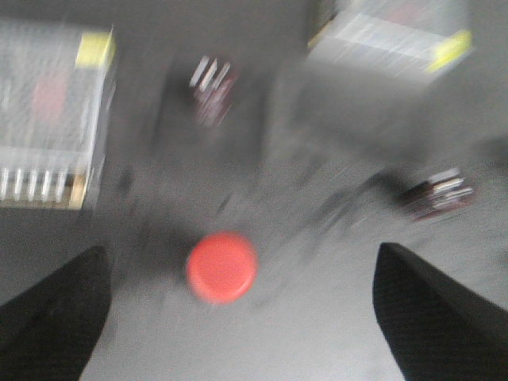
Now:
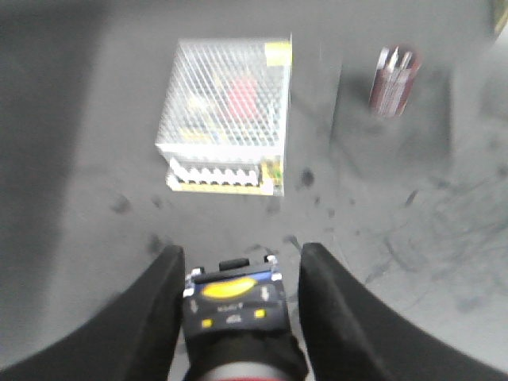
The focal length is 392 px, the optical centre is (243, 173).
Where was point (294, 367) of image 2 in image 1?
out of view
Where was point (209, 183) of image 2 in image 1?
[8, 193]
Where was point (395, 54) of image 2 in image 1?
[214, 64]
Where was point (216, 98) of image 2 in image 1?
[15, 96]
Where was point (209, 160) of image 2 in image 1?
[6, 170]
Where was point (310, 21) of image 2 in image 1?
[142, 5]
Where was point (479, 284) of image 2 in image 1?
[270, 285]
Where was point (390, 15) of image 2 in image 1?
[224, 10]
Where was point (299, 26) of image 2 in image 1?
[129, 10]
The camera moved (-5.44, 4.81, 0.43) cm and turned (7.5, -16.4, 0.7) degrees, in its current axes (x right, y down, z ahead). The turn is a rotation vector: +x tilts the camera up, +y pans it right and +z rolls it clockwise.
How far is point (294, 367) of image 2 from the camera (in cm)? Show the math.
Match in image 1: out of view, so can't triangulate
Depth ≈ 8.9 cm
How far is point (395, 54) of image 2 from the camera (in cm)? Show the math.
Match in image 1: (214, 64)
Lens distortion: small
With the camera's turn undone = (214, 64) rotated by (-7.5, 16.4, -0.7) degrees = (326, 116)
Disparity in x = 326 - 395 = -69 px
Pixels from centre = 326 - 243 = 83 px
Depth = (focal length × move right - pixels from centre × move ahead) / disparity = (392 × (-5.44) - 83 × 0.43) / (-69) = (-2132.48 - 35.69) / (-69) = -2168.17 / (-69) = 31.4 cm
